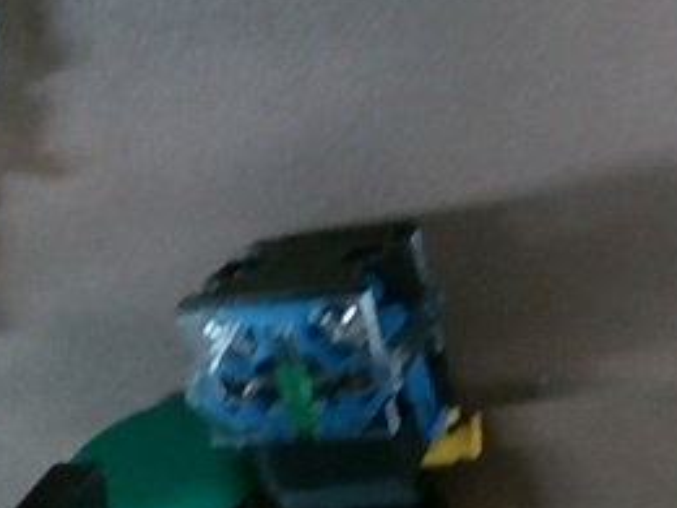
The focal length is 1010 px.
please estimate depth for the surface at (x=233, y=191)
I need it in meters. 0.19 m
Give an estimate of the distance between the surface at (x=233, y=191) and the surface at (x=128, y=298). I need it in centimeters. 3 cm
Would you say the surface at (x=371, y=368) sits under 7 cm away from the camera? no
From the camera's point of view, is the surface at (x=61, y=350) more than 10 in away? no
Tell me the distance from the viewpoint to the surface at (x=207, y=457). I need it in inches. 7 in
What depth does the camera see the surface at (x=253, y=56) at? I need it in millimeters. 176 mm
